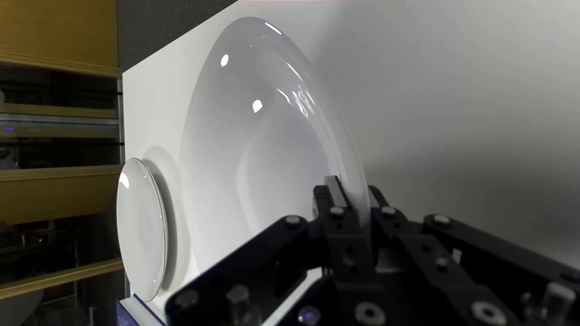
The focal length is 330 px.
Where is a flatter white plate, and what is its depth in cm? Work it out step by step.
Position in the image: (142, 222)
Edge pixels: (134, 158), (150, 300)
Span in the image = √((150 - 134)² + (300 - 158)²) = 143 px
True span ≈ 23.1 cm
Distance = focal length · true span / span in the image = 330 · 23.1 / 143 = 53.3 cm
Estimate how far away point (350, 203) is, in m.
0.141
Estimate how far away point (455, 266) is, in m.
0.093
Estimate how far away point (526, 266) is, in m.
0.100
